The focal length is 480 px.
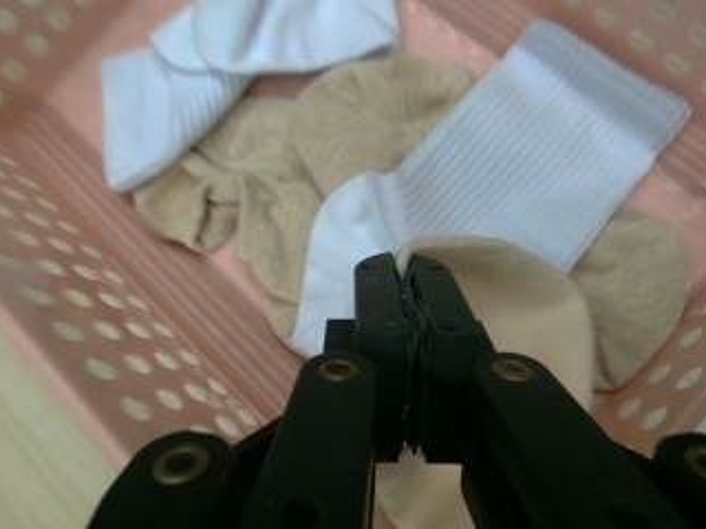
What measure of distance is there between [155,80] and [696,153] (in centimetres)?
21.8

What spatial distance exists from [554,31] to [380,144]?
0.08 m

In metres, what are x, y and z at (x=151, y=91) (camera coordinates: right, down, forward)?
(-0.086, -0.074, 0.204)

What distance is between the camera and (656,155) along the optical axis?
0.17 metres

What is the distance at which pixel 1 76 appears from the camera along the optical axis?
204 mm

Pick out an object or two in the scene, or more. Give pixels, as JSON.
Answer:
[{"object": "beige sock", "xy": [519, 320]}]

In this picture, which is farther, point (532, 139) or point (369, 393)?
point (532, 139)

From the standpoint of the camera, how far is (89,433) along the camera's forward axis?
0.11 m

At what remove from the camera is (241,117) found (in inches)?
7.95

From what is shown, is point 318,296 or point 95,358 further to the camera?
point 318,296

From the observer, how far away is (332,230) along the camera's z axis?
0.17m

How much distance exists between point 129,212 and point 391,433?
6.76 inches

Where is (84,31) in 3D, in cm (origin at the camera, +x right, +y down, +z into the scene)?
(-12.2, -10.6, 21.8)

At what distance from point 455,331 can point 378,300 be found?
0.02m

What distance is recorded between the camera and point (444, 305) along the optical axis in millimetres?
86

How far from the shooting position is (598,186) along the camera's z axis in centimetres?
17.1

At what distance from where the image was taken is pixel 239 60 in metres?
0.19
